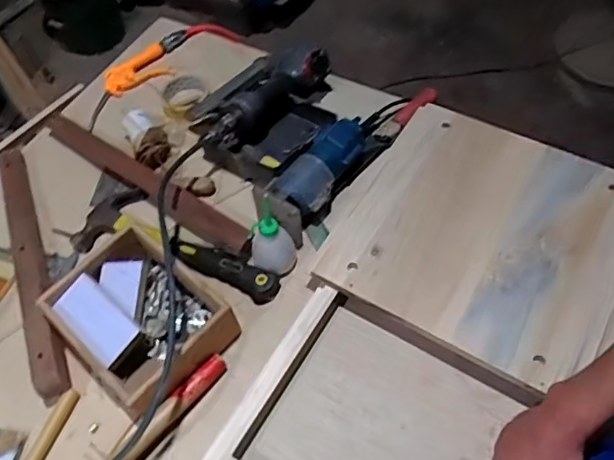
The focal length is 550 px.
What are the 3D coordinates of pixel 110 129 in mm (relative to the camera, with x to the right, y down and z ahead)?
(-339, -173, 939)

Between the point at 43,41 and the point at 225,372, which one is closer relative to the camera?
the point at 225,372

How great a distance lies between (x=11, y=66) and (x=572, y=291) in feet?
4.958

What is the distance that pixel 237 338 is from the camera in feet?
2.476

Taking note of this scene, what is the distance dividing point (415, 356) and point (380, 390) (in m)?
0.065

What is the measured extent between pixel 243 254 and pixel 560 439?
46.1 centimetres

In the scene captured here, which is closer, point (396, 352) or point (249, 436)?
point (249, 436)

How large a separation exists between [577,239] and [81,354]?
0.669 m

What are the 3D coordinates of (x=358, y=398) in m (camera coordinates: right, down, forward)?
(0.066, 0.214, 0.702)

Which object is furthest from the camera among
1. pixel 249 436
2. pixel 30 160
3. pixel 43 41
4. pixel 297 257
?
pixel 43 41

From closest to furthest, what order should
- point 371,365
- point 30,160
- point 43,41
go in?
1. point 371,365
2. point 30,160
3. point 43,41

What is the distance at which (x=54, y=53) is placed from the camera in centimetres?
209.7

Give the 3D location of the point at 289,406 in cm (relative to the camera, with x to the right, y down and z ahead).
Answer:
(-2.2, 22.4, 69.8)

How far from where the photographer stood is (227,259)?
782mm

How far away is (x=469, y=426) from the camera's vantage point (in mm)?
671

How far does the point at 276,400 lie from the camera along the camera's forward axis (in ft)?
2.220

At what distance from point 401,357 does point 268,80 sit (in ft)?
1.662

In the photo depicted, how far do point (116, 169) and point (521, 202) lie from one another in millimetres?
626

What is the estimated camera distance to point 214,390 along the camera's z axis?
0.720 meters

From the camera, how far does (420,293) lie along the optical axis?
28.03 inches

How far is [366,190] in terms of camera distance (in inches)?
33.74

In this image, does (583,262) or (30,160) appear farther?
(30,160)

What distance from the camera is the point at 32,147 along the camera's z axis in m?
0.938
